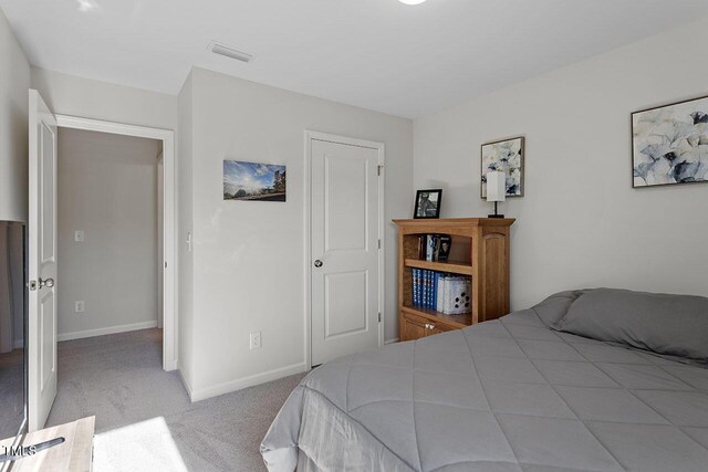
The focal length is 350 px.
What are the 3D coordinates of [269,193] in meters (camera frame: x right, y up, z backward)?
(-0.68, 0.34, -2.83)

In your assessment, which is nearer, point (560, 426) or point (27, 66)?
point (560, 426)

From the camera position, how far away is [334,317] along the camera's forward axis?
322 cm

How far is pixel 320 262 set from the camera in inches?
122

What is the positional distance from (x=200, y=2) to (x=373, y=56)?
3.50 ft

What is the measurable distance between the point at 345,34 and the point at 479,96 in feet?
4.86

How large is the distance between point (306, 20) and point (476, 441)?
208 cm

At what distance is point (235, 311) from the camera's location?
269 cm

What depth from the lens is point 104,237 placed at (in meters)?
4.03

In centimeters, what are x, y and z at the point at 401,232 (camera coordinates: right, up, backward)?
(44, 3, -332)

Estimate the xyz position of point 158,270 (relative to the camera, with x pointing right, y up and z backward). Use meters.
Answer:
(-2.37, -0.42, -4.30)

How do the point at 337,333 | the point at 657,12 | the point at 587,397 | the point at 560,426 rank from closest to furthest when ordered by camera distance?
the point at 560,426 → the point at 587,397 → the point at 657,12 → the point at 337,333

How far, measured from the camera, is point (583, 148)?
2381 mm

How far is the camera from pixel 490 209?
117 inches

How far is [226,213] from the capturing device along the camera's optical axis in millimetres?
2641

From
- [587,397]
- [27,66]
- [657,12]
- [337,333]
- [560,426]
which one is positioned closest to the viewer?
[560,426]

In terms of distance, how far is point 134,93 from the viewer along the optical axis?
282cm

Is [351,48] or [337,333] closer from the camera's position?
[351,48]

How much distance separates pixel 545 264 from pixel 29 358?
329 centimetres

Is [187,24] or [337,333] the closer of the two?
[187,24]

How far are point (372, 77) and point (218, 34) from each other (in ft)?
3.65

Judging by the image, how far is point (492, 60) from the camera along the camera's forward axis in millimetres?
2385

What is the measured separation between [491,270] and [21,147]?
3227 mm
